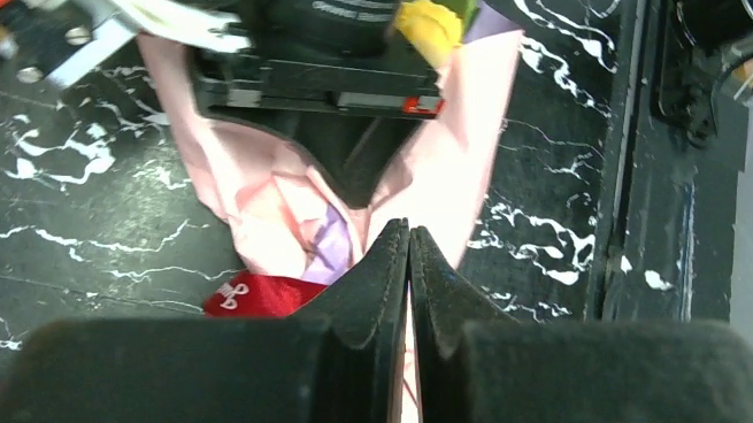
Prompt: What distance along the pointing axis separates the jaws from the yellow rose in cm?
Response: 13.3 centimeters.

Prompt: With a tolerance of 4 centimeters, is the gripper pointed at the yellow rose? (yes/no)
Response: Yes.

